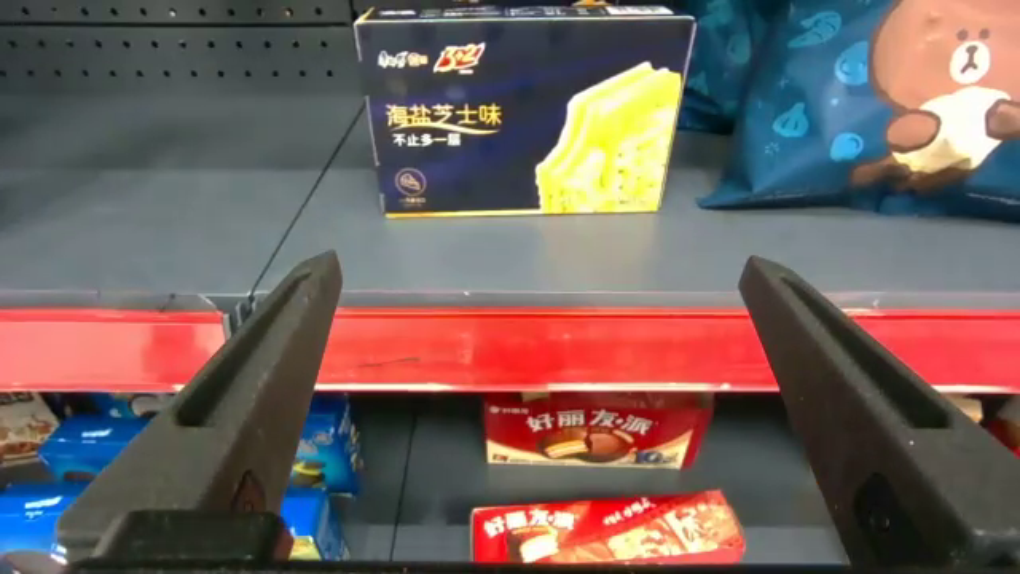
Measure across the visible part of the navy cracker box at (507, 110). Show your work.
Physical size ≈ 15.7 cm
Edges: (368, 113), (677, 107)
Size in pixels = √((677 - 368)² + (113 - 107)²) = 309 px
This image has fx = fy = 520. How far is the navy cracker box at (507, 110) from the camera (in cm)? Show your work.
Depth = focal length × physical size / size in pixels = 520 × 15.7 / 309 = 26.4 cm
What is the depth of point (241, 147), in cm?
37.9
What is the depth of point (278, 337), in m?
0.10
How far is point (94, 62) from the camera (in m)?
0.46
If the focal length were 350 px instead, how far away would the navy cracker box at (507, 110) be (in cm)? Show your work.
Depth = focal length × physical size / size in pixels = 350 × 15.7 / 309 = 17.8 cm
